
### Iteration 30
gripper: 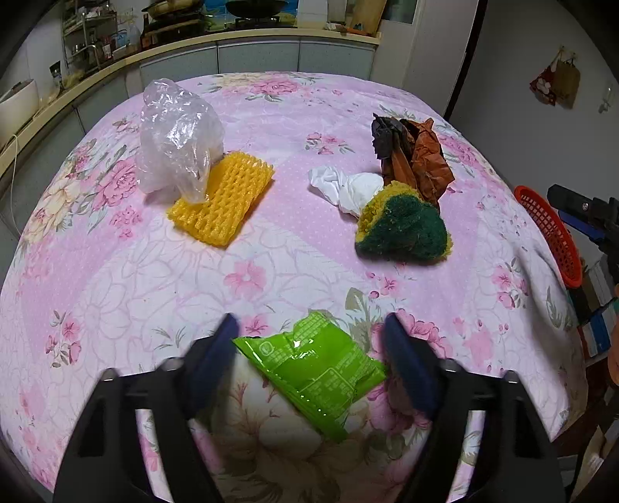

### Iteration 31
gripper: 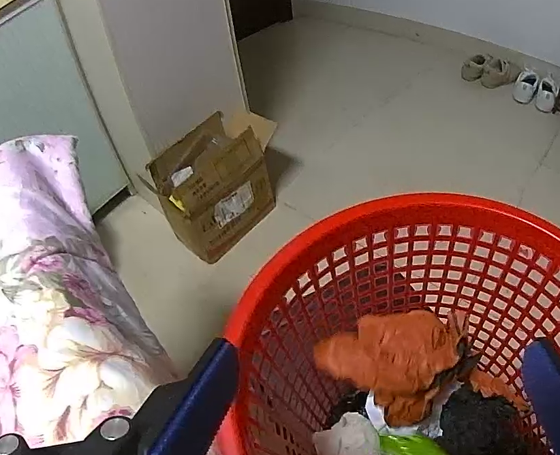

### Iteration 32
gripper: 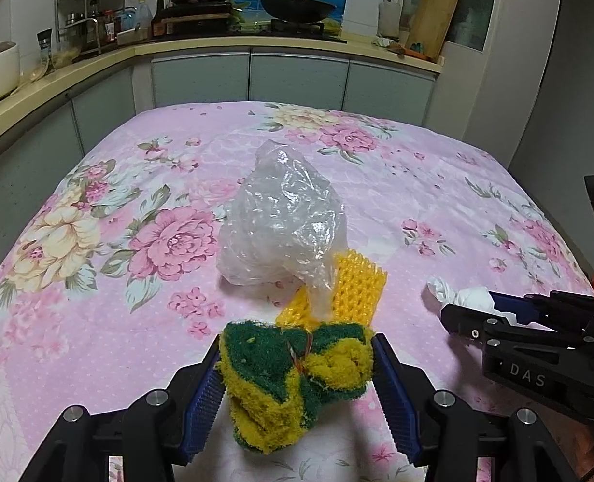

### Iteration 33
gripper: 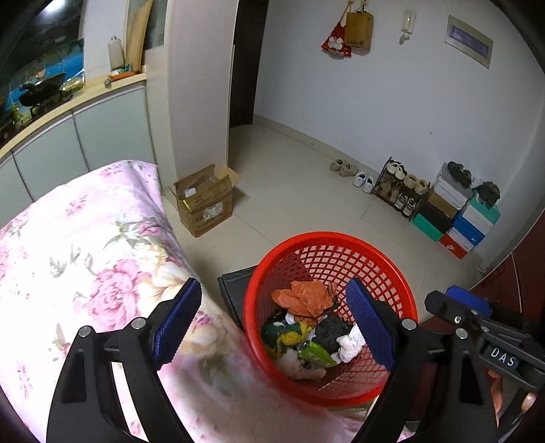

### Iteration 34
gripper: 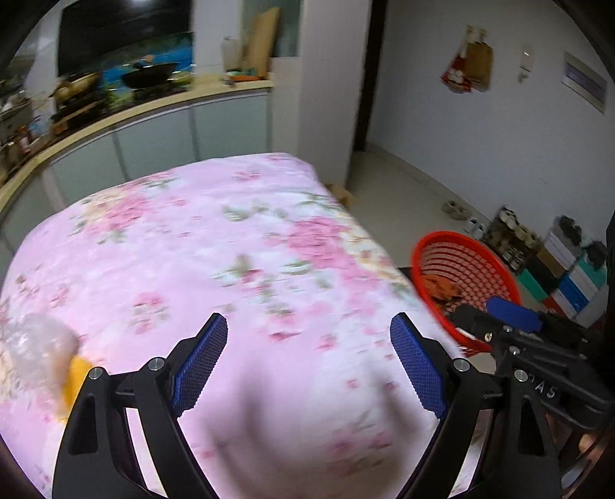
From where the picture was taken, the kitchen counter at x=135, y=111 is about 64.9cm away.
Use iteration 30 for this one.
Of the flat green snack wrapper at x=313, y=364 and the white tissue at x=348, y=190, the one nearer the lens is the flat green snack wrapper.
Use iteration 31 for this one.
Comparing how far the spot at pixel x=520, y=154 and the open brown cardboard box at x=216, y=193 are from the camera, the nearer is the open brown cardboard box at x=216, y=193.
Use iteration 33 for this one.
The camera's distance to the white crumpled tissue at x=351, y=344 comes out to 25.1cm.
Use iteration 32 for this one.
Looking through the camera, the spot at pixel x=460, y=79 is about 87.1cm away.
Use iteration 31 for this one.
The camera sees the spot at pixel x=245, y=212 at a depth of 109.4cm.
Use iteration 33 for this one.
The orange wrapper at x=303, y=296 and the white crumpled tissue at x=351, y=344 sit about 10.4cm from each other.
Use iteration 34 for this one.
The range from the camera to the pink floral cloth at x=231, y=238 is 26.7cm.
